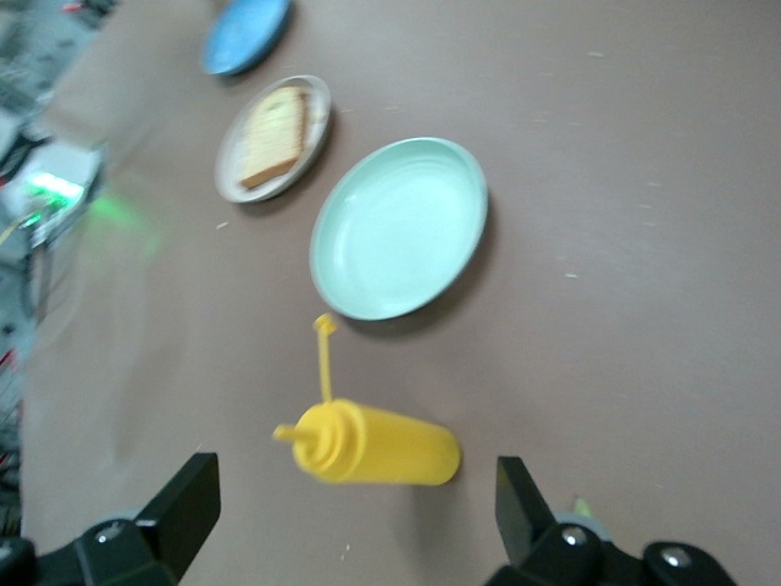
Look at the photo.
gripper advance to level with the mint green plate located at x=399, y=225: 34.1 cm
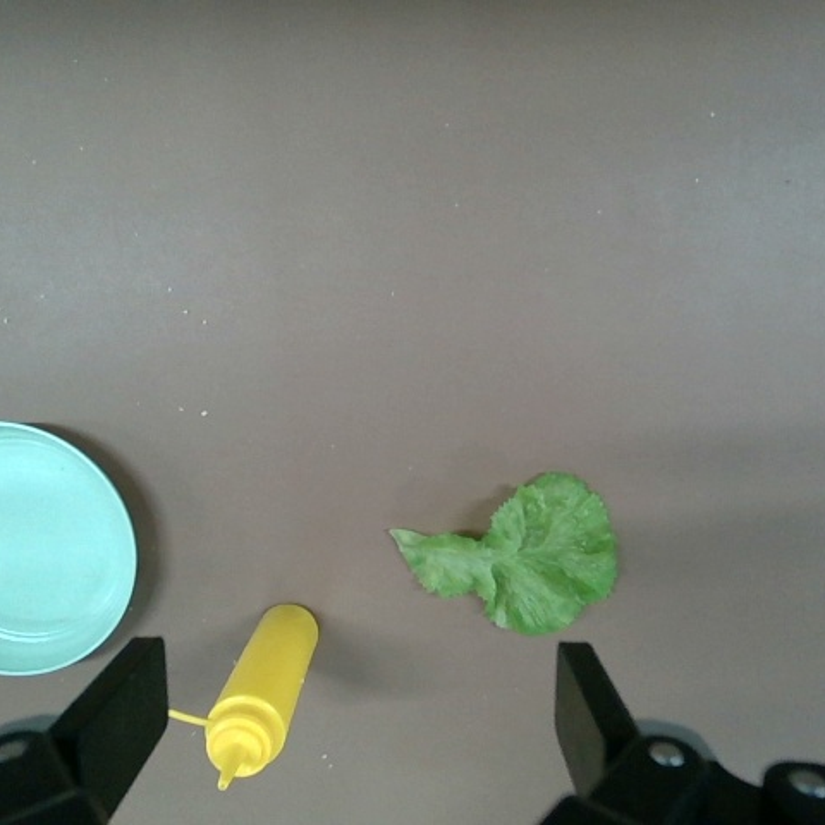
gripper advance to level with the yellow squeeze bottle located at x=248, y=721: 20.1 cm
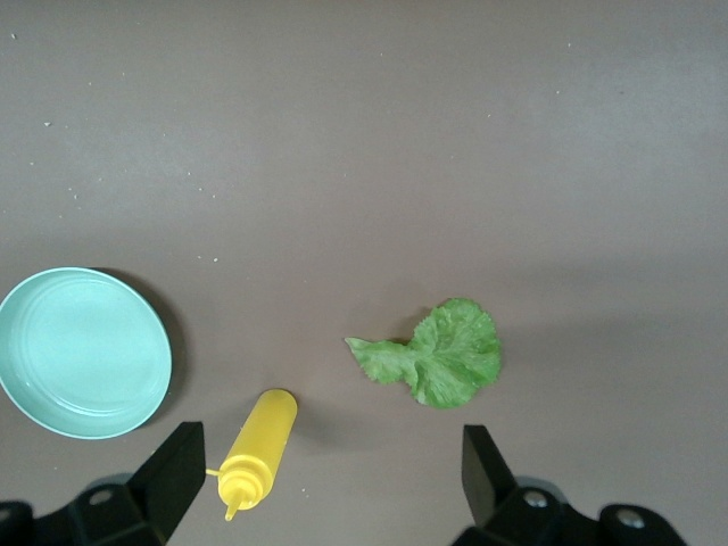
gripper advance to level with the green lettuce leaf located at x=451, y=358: 31.8 cm
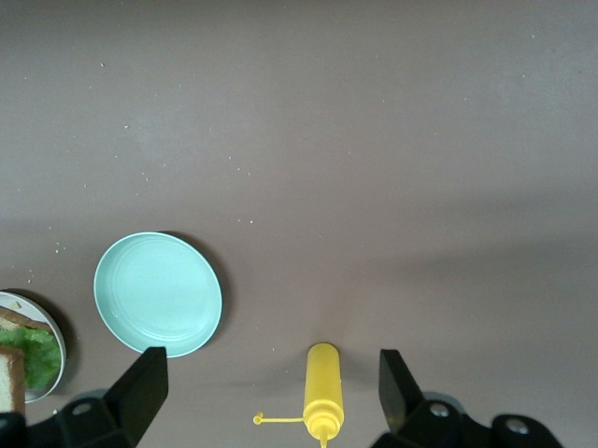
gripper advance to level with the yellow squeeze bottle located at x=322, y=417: 22.3 cm
